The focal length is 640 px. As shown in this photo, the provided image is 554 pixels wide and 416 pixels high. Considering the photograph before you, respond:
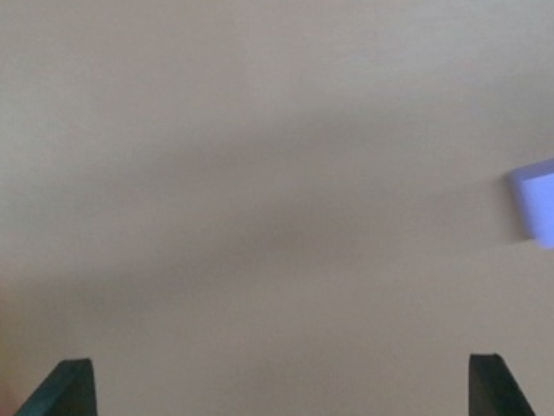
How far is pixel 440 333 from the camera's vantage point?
600mm

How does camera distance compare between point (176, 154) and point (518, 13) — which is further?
point (176, 154)

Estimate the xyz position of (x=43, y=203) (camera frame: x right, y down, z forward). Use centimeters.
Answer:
(-22.5, -0.6, 63.6)

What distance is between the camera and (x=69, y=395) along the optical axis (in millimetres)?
142

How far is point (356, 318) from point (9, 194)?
0.357m

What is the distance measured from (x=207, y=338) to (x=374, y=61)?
31.0cm

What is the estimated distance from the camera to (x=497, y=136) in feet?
1.815

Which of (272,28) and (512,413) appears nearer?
(512,413)

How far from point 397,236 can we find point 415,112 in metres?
0.116

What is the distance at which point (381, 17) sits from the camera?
21.53 inches

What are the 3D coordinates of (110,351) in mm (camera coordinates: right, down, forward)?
(-162, 139, 657)

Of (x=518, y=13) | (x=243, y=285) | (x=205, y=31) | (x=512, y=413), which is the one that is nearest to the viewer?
(x=512, y=413)

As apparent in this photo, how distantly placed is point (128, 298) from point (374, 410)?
0.261 meters

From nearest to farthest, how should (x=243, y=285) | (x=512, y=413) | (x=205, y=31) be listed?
(x=512, y=413) < (x=205, y=31) < (x=243, y=285)

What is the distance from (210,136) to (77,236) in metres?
0.166

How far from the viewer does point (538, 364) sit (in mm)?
591

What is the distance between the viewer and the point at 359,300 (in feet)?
1.987

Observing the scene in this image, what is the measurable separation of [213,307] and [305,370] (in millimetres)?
107

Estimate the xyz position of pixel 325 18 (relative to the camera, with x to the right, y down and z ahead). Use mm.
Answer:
(44, -170, 555)

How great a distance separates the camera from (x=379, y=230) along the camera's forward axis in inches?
23.15

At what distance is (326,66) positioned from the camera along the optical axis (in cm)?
56.4

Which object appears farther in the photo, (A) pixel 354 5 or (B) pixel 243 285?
(B) pixel 243 285

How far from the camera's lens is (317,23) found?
21.93 inches
